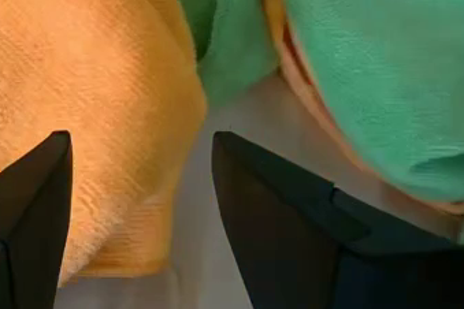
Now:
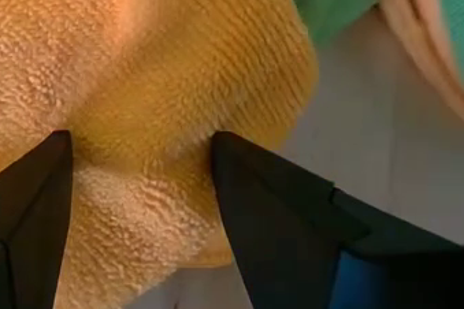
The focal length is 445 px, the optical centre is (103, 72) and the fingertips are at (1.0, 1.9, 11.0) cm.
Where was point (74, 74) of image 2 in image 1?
[22, 97]
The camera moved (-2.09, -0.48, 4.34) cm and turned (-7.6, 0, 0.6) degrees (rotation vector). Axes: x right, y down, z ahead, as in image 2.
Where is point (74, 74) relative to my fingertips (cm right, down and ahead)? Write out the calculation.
Match in image 1: (22, 97)
Lens distortion: small
Corrected for the turn = (22, 97) rotated by (7.6, 0, -0.6) degrees = (22, 39)
Parallax in x = 22 - 74 = -52 px
Pixels from centre = 22 - 103 = -81 px
Depth = (focal length × move right - pixels from centre × move ahead) / parallax = (445 × (-2.09) - (-81) × 4.34) / (-52) = (-930.05 - (-351.54)) / (-52) = -578.51 / (-52) = 11.1 cm
Right of the camera = (x - centre x) × depth / focal length = (74 - 103) × 11.1 / 445 = -0.7 cm
Down from the camera = (y - centre y) × depth / focal length = (74 - 72) × 11.1 / 445 = 0.0 cm
Offset = (right, down, depth) - fingertips = (-0.7, 0.0, 11.1) - (1.0, 1.9, 11.0) = (-1.7, -1.9, 0.1) cm
If I closed now, would that point be between the fingertips? maybe
